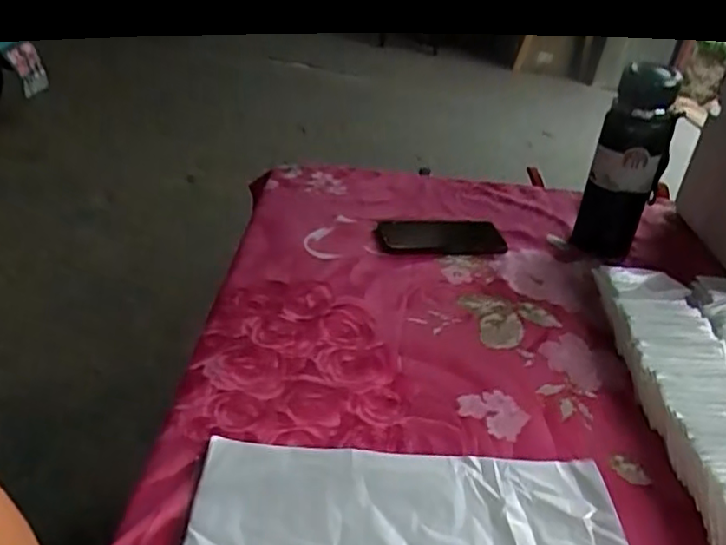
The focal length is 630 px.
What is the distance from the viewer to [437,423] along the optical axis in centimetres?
53.4

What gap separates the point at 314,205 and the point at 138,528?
475 millimetres

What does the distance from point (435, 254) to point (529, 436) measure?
0.920 ft

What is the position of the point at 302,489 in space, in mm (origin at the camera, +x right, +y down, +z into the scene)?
(-43, 156, 454)

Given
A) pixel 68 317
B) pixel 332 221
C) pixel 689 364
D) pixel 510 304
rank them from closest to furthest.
pixel 689 364 < pixel 510 304 < pixel 332 221 < pixel 68 317

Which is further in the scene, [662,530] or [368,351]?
[368,351]

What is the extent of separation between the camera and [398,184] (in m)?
0.818

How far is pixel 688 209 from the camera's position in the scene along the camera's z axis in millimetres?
886

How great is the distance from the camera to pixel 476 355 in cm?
61.6

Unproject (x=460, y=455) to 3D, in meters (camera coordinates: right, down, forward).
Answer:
(0.079, 0.147, 0.501)

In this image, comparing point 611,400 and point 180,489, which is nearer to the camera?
point 180,489

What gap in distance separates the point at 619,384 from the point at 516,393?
0.105 metres

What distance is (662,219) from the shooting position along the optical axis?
87.7 centimetres

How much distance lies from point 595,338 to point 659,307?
7.2 cm

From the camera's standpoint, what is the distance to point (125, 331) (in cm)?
159.8

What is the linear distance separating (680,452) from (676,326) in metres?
0.148

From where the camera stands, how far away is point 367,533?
0.433 meters

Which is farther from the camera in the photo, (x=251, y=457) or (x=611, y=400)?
(x=611, y=400)

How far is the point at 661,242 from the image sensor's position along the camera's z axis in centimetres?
84.3

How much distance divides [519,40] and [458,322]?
1985 mm

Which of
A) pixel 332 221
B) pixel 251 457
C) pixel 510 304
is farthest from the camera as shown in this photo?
pixel 332 221

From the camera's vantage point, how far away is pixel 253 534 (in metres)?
0.429

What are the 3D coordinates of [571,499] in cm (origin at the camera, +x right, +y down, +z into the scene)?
(15.8, 17.2, 46.7)
